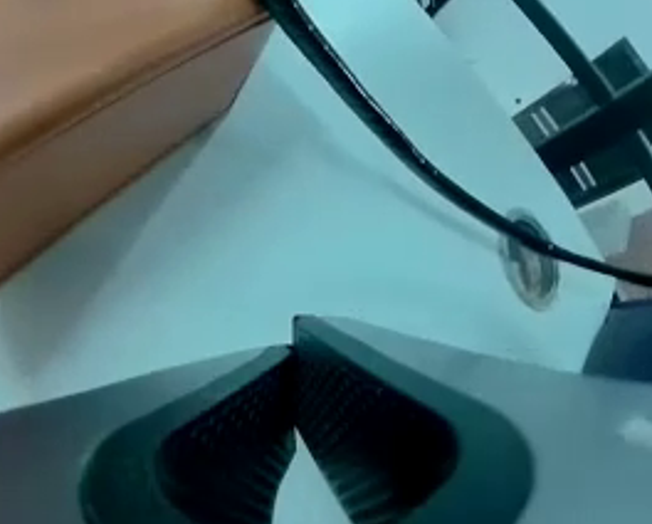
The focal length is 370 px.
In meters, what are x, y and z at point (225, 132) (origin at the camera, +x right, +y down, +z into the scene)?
(-0.039, -0.050, 0.136)

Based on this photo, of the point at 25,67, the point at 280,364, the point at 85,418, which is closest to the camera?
the point at 25,67

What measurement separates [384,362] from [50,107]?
8.9 centimetres

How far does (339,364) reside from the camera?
3.90 inches

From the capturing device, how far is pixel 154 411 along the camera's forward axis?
7.3 cm

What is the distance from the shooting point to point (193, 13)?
6.3 cm

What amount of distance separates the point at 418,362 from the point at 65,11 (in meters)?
0.108

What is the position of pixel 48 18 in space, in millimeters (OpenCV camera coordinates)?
(-50, -41, 46)

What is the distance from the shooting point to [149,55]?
5.9 centimetres

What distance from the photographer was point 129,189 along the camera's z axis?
11.3cm

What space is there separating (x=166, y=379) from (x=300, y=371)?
0.040 m

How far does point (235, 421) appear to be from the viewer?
89mm

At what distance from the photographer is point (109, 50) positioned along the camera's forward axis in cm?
5.3

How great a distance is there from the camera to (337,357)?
0.099 meters

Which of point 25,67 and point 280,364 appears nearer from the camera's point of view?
point 25,67

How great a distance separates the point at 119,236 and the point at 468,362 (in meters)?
0.106

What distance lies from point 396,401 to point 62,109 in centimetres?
8.7

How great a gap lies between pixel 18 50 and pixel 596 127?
58.3 cm

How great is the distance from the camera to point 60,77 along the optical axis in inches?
1.89

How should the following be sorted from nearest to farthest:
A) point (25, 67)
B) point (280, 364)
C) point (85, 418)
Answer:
1. point (25, 67)
2. point (85, 418)
3. point (280, 364)

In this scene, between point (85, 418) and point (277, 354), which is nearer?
point (85, 418)

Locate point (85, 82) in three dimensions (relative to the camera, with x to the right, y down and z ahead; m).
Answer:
(-0.042, -0.029, 0.051)
